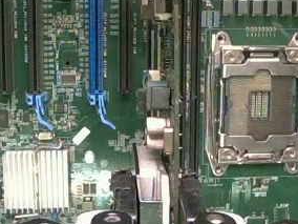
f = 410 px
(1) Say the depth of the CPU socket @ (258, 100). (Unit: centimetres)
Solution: About 29.0 centimetres
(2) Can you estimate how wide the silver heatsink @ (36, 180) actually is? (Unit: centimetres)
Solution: About 4.4 centimetres
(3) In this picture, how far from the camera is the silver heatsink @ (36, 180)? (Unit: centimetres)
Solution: About 28.1 centimetres
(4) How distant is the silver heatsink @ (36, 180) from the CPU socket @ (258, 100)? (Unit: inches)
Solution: About 6.4 inches
